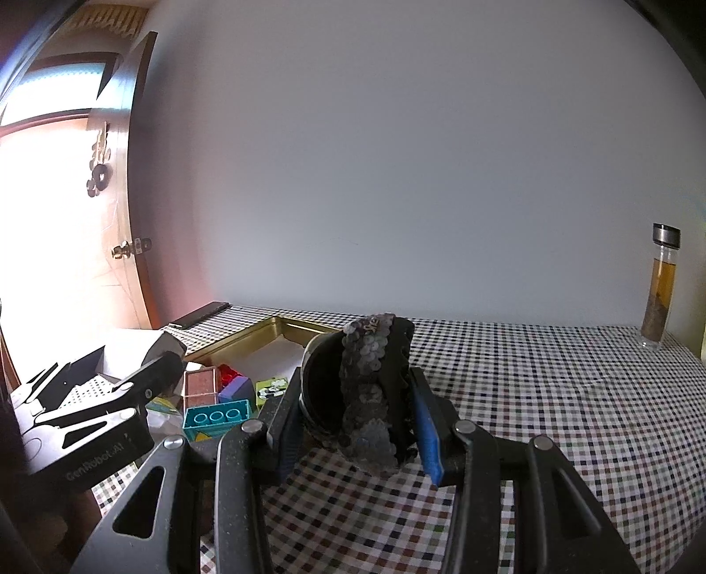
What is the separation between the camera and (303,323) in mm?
382

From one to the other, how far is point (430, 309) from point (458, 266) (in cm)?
9.5

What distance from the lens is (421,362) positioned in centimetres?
34.9

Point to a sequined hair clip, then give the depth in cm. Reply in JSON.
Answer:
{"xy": [366, 389], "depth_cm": 9.3}

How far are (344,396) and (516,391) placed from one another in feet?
0.852

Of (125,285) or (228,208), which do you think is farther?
(125,285)

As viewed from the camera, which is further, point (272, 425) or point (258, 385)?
point (258, 385)

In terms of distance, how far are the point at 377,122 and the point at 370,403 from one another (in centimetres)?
48.4

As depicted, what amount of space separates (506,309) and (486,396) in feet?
0.749

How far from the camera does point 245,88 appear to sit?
0.471 metres

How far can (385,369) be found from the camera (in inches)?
3.74

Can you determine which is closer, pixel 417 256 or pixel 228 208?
pixel 417 256

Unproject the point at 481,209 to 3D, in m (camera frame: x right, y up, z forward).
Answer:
(0.208, 0.157, 0.397)

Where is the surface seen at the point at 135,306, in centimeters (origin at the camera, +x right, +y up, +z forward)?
(-80.7, -1.0, 74.7)

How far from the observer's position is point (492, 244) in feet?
1.341

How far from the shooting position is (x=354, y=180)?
464mm

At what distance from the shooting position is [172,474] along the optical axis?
47mm

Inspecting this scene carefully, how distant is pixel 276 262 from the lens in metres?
0.590
